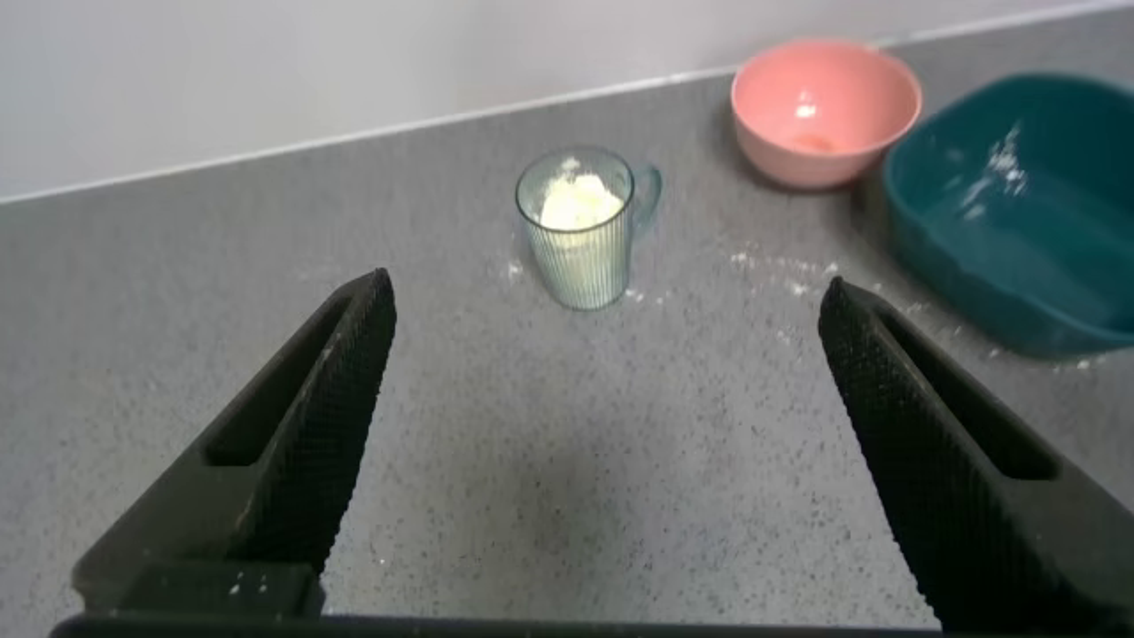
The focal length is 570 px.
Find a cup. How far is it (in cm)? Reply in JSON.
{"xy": [580, 254], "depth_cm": 40.1}
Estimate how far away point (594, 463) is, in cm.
40.6
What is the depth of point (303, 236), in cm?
57.2
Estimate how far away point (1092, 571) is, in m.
0.064
